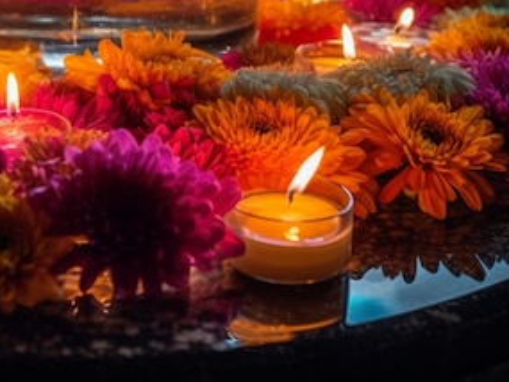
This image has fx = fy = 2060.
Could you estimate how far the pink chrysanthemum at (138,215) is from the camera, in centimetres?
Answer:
~65.9 cm
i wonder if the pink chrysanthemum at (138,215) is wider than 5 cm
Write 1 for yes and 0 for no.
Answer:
1
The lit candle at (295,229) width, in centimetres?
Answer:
~4.5 cm
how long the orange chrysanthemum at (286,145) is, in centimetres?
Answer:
~7.0 cm
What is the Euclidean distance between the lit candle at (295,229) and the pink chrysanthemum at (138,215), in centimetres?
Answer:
~5.2 cm
